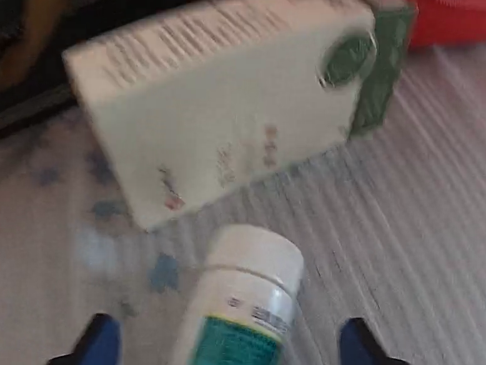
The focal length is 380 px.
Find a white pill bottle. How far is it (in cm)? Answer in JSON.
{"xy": [242, 310], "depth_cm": 11.3}
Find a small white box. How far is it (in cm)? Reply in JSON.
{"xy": [200, 99], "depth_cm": 12.0}
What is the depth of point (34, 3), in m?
0.140
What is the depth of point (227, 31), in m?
0.116
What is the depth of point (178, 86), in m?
0.113
